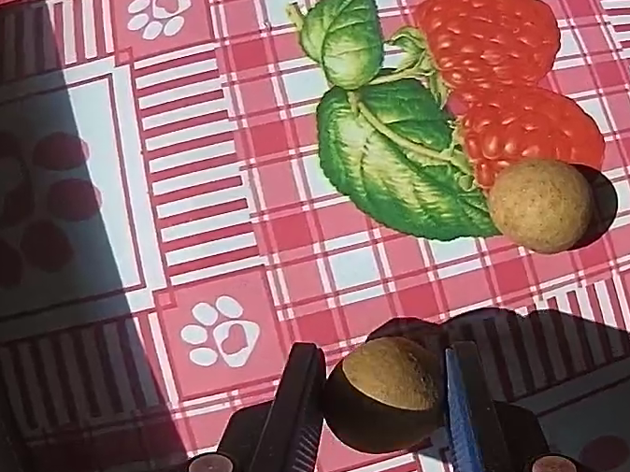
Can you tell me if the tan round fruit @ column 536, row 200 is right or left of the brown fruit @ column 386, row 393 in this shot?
right
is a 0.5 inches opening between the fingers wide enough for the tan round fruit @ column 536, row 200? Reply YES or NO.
NO
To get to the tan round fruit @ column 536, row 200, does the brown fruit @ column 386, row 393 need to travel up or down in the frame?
up
